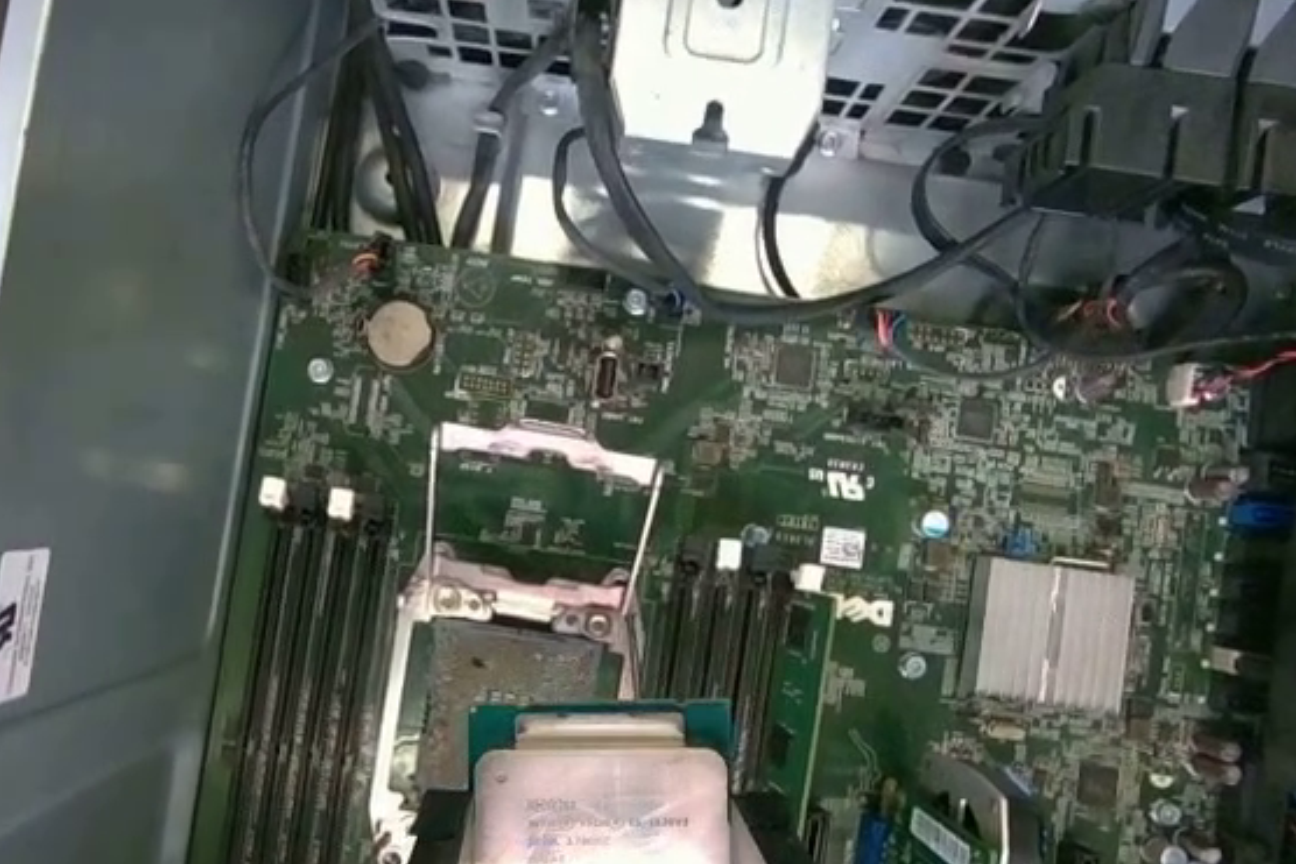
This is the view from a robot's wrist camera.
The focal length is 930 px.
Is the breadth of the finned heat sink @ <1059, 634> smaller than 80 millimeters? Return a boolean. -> true
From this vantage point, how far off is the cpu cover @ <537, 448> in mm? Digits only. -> 285
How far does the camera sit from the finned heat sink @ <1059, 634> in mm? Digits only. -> 271
